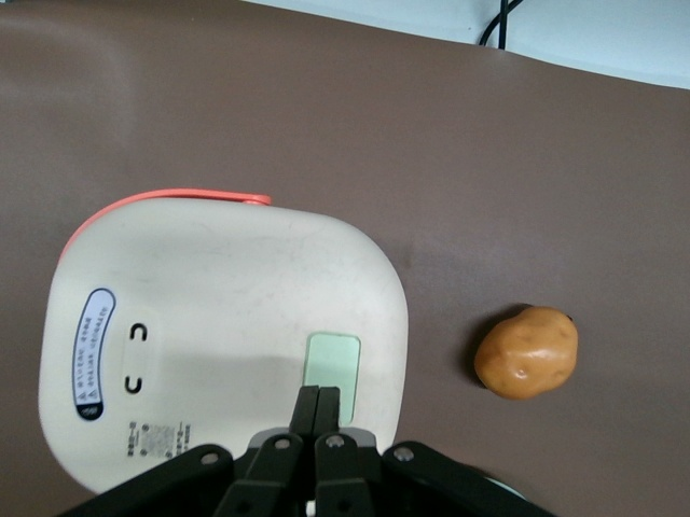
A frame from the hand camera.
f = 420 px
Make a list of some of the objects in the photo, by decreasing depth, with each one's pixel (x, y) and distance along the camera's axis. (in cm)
orange-brown potato: [528, 354], 33.1 cm
white plastic device: [177, 321], 19.8 cm

